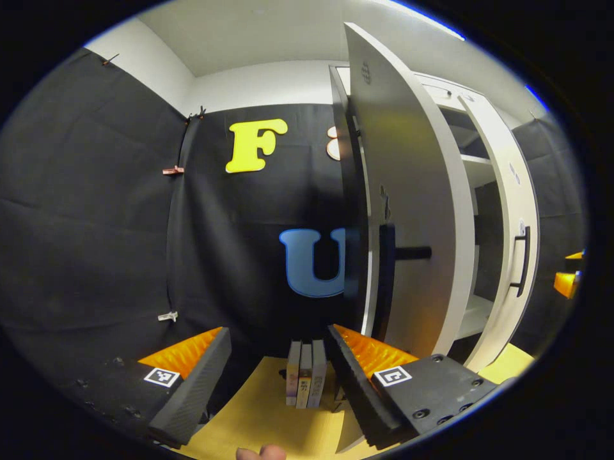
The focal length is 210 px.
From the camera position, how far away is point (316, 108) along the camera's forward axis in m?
0.855

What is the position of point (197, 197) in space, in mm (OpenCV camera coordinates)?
(-470, -164, 788)

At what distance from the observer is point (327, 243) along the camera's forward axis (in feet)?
2.665

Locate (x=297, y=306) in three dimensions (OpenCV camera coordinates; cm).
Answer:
(-3.1, 36.6, 80.1)

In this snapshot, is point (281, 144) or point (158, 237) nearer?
point (158, 237)

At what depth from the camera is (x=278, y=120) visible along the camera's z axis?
84.9cm

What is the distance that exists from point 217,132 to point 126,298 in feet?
3.014

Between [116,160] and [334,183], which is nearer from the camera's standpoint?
[116,160]

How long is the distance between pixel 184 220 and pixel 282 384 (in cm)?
87.6

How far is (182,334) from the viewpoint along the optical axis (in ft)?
2.291

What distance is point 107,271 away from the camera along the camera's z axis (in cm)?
39.3

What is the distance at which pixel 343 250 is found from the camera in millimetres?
809

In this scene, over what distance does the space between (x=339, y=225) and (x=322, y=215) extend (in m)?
0.080

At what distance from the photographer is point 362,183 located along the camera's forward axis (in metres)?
0.343

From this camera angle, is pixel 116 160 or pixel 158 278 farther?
pixel 158 278

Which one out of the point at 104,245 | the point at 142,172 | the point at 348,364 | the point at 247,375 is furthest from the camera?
the point at 247,375

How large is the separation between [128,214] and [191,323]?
0.615 metres

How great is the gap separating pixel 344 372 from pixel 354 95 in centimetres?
47.8

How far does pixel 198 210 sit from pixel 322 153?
0.611 meters

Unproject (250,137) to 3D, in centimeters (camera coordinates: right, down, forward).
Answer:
(-24.8, -49.1, 83.4)

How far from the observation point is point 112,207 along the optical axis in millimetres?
428

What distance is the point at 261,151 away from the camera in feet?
2.736

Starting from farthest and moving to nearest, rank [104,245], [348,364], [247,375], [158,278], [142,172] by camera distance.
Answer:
1. [247,375]
2. [158,278]
3. [142,172]
4. [104,245]
5. [348,364]
